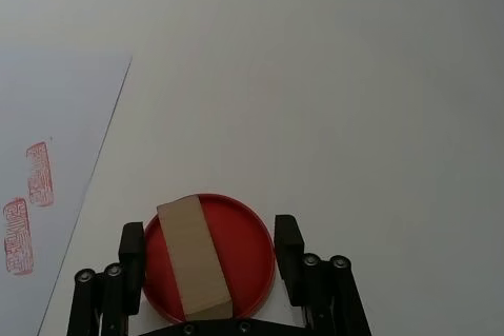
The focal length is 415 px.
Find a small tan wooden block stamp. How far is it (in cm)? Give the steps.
Location: (192, 257)
Edge pixels: (172, 266), (216, 254)
Span in pixels = √((216 − 172)² + (266 − 254)²) = 46 px
Actual span ≈ 1.9 cm
Depth = focal length × actual span / span in pixels = 415 × 1.9 / 46 = 17.1 cm
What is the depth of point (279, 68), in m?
0.278
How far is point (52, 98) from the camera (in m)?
0.264
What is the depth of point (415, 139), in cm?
24.7
